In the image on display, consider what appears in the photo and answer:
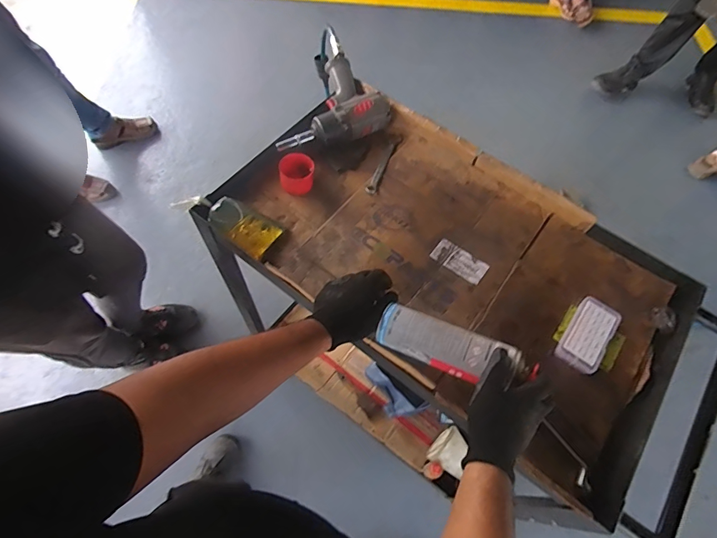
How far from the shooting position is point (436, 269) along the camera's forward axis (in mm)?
772

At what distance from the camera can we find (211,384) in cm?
44.0

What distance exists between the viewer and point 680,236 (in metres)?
2.081

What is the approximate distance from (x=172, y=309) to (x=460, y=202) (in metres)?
1.165

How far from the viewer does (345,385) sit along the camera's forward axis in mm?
1438

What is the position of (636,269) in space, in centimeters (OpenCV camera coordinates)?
(51.7, 0.0, 78.3)

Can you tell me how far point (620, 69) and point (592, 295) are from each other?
2.139m

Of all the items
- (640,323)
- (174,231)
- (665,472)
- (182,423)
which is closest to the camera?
(182,423)

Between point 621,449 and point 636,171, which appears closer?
point 621,449

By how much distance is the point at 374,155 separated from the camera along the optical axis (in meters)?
0.897

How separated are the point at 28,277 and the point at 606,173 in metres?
2.477

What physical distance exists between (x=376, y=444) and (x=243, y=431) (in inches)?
17.48

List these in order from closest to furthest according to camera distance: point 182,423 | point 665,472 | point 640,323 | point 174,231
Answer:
point 182,423
point 665,472
point 640,323
point 174,231

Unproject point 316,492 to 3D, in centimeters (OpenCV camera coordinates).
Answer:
(-13.2, 70.7, 133.0)

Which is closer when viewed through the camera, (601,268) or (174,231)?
(601,268)

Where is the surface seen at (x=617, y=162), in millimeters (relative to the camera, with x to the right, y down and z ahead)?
(1363, -561, 2213)

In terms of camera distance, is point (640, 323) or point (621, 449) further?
point (640, 323)

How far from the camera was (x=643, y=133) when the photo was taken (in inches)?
85.67

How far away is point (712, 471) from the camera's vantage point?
1.582m

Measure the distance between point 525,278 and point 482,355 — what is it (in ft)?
0.857

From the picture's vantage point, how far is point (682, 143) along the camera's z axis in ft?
6.905

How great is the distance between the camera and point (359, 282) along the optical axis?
63.0cm

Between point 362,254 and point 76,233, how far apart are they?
58.8 cm
